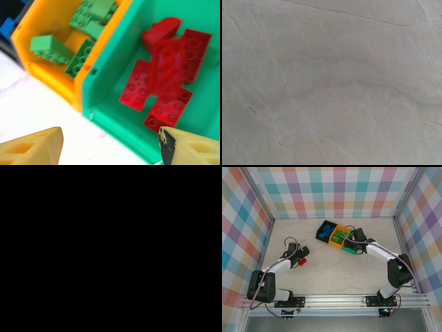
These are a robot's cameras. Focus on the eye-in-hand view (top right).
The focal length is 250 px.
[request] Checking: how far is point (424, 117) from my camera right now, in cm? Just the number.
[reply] 17.5
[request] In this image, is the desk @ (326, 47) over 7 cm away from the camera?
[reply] yes
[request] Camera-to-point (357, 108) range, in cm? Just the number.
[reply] 15.8
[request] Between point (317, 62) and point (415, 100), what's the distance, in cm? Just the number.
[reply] 7.3
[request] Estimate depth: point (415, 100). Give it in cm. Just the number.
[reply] 17.4
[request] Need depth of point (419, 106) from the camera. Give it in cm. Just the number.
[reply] 17.4
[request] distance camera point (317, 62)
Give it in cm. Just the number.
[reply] 15.3
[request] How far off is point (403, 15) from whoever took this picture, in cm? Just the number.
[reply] 18.0
